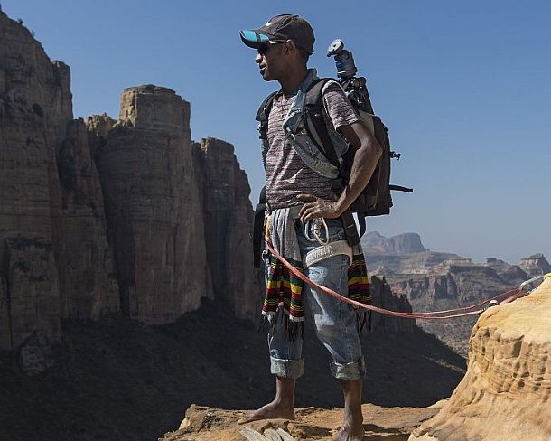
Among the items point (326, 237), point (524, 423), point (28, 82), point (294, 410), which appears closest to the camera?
point (524, 423)

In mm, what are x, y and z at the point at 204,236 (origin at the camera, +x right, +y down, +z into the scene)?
(-4133, 921, 43938)

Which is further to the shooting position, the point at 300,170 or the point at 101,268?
the point at 101,268

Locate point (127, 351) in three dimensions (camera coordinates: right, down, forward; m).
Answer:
(-6.86, 6.11, 35.03)

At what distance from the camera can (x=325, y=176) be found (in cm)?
509

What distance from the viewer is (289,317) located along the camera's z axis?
5.31 meters

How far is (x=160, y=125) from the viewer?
124 ft

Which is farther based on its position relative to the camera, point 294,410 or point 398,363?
point 398,363

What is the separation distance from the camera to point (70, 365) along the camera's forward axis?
31.6m

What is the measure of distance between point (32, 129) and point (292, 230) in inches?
1120

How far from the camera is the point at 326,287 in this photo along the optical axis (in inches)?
196

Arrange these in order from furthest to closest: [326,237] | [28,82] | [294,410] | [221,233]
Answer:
[221,233] > [28,82] > [294,410] > [326,237]

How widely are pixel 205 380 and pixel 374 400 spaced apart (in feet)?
30.4

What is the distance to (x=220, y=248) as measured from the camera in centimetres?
4441

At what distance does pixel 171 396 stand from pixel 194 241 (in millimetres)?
10703

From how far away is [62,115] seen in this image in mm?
36250

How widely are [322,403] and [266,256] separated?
31.9m

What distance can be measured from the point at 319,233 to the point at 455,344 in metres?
68.0

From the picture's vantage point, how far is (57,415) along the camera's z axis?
94.0 ft

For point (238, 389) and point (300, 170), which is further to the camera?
point (238, 389)

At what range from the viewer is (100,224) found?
3575cm

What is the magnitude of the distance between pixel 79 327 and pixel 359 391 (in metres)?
31.2

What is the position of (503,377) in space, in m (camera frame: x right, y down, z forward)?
(1.08, 0.74, 3.58)
